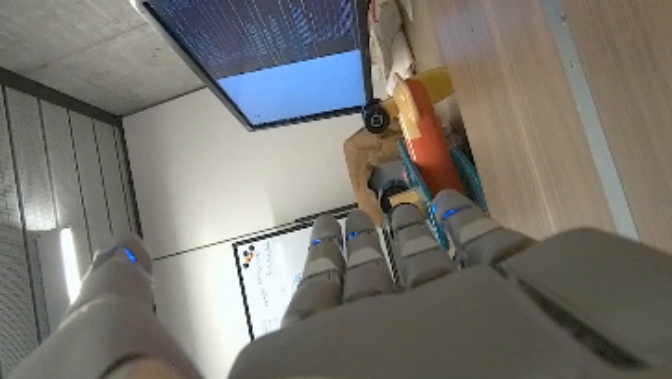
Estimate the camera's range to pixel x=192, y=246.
~7.5 ft
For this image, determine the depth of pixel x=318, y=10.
~2.4 ft
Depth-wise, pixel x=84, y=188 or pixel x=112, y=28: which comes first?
pixel x=112, y=28
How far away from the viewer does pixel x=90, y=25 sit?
~5.1 ft
